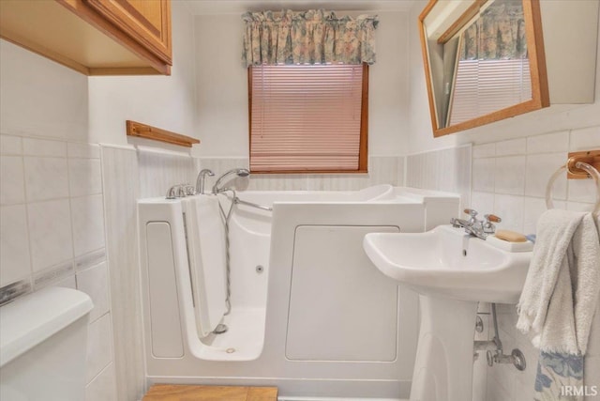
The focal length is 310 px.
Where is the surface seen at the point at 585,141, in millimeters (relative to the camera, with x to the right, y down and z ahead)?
(761, -158, 830)

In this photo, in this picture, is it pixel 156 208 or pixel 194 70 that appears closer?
pixel 156 208

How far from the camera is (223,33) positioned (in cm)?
239

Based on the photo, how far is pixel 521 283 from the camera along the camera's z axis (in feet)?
2.77

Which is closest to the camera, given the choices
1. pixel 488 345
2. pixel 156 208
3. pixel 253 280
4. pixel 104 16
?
pixel 104 16

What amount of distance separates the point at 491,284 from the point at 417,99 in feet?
5.41

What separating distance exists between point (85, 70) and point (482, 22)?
1449mm

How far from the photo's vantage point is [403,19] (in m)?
2.35

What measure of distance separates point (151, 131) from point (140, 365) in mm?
1113

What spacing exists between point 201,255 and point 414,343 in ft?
3.70

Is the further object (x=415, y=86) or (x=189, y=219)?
(x=415, y=86)

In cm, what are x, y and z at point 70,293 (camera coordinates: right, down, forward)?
(-63, 26, 86)

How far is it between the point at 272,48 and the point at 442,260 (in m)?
1.89

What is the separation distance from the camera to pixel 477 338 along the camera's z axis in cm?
132

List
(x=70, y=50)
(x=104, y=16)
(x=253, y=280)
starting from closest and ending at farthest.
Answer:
(x=104, y=16) → (x=70, y=50) → (x=253, y=280)

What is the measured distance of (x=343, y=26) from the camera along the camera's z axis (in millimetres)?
2275

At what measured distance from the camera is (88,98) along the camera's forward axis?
116 centimetres

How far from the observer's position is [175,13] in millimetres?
2033

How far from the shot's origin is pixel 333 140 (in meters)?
2.44

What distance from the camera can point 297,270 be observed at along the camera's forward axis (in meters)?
1.42

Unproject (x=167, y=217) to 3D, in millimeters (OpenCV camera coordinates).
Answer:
(-610, 78, 1431)

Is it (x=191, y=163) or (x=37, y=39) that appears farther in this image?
(x=191, y=163)

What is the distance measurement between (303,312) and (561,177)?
108 centimetres
